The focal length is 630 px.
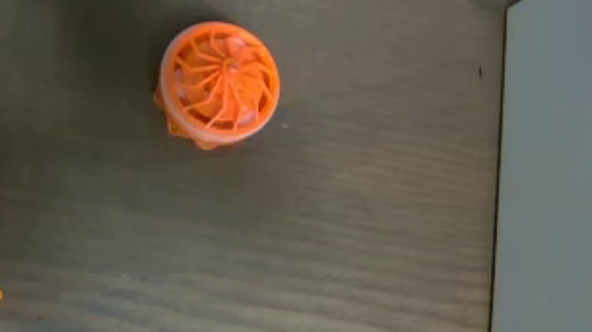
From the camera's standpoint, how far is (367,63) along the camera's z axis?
32.5cm

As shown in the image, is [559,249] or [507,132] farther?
[507,132]

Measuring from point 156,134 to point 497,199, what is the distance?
0.177 metres

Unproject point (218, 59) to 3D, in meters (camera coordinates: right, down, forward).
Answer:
(-0.033, -0.044, 0.262)

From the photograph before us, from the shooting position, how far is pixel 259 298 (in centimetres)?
27.7

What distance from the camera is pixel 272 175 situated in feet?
0.957

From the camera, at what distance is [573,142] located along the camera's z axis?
0.961 ft

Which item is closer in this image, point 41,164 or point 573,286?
point 41,164

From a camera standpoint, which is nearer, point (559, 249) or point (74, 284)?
point (74, 284)

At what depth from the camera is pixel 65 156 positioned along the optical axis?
25.4 centimetres

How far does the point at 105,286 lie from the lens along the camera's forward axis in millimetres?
251

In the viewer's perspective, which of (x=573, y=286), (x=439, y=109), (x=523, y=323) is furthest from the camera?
(x=439, y=109)

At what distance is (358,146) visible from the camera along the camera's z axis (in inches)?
12.33

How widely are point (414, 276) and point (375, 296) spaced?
0.023 meters

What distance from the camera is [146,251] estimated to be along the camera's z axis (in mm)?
261

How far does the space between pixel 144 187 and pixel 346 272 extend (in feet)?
0.332

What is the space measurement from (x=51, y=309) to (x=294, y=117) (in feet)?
0.459

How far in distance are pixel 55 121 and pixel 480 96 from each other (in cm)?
21.6

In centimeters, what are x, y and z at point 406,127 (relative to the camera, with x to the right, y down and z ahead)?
(5.3, -1.9, 32.6)

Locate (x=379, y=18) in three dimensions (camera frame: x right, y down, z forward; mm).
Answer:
(40, -74, 333)

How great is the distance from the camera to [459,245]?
12.82 inches

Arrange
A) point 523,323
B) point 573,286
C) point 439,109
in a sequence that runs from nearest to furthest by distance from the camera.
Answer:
point 573,286 < point 523,323 < point 439,109

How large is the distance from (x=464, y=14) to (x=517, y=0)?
3.6 centimetres
